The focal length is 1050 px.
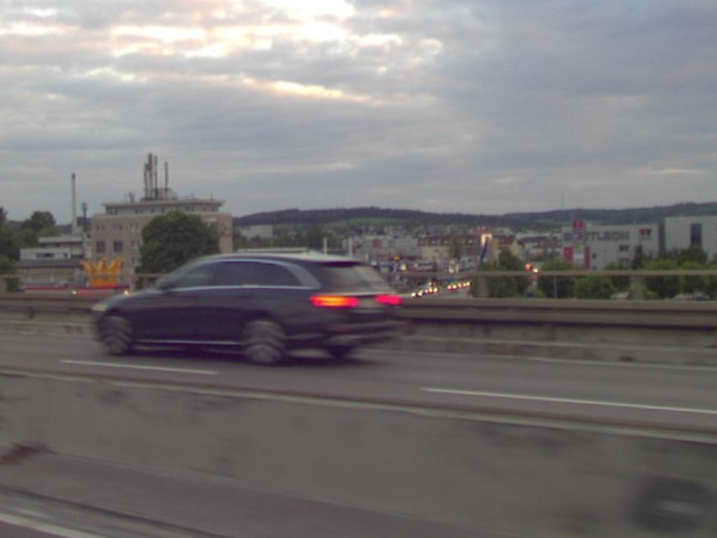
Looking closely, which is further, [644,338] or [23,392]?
[644,338]

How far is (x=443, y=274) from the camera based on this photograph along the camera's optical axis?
13.3 meters

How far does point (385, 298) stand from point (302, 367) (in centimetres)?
174

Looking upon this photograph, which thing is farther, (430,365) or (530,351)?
(530,351)

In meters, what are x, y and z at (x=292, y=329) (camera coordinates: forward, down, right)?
(13.50, 0.76, -0.86)

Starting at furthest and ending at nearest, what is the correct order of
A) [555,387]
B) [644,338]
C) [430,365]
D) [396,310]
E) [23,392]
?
[644,338] > [430,365] > [396,310] > [555,387] > [23,392]

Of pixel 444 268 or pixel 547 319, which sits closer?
pixel 444 268

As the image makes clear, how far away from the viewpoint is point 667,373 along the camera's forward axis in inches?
502

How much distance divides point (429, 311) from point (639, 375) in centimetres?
245

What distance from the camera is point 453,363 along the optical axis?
1426 centimetres

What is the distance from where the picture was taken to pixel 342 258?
13.5 m

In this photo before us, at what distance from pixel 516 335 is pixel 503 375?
11.3 feet

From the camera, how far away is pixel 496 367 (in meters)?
13.7

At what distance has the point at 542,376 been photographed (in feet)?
40.7

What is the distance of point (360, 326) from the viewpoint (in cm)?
1284

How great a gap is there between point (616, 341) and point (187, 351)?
5.95 m

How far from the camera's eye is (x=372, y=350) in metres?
12.8

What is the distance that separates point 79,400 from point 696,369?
8279 mm

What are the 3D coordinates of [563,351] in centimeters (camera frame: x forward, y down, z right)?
(1488, 111, 276)

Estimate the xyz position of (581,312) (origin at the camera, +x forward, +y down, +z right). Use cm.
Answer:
(1523, 60, 307)

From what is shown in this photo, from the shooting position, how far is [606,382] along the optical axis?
1178 centimetres

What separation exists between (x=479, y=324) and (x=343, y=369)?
185 centimetres

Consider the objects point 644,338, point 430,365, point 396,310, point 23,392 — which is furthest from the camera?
point 644,338
